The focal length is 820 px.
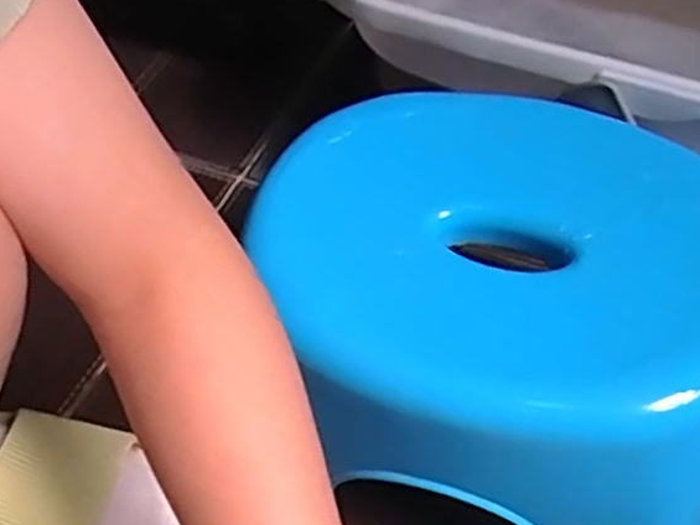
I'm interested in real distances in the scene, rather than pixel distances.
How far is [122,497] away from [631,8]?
1.856 feet

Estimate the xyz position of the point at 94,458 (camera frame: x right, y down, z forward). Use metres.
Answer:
(-0.164, 0.128, 0.537)

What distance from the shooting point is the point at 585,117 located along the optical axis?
47.7cm

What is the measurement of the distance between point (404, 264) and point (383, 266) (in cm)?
1.1

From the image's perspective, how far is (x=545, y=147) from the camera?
46.4 cm

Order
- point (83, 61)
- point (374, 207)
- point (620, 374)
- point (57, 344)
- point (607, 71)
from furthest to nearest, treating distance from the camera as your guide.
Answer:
1. point (57, 344)
2. point (607, 71)
3. point (374, 207)
4. point (620, 374)
5. point (83, 61)

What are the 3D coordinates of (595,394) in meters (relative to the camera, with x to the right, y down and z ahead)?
(0.114, 0.061, 0.372)

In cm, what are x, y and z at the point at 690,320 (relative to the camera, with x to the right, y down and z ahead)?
(16.4, 2.8, 38.6)

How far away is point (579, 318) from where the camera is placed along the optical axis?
0.401 metres

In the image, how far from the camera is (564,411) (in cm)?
36.7

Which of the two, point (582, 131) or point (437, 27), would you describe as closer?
point (582, 131)

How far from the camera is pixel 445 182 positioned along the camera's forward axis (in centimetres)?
46.0

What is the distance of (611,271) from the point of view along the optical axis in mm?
414

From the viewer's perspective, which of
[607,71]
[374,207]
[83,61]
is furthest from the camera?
[607,71]

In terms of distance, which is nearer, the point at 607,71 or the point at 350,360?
the point at 350,360

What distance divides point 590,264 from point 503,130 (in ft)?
0.326

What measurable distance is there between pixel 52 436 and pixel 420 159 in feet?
0.979

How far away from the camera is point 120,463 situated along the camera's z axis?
53.7 centimetres

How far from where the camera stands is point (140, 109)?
306mm

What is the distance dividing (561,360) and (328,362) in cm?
11.1

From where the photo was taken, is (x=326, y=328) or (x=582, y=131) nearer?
(x=326, y=328)

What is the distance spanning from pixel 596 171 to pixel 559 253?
0.056 meters

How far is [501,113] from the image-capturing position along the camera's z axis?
47.9 centimetres
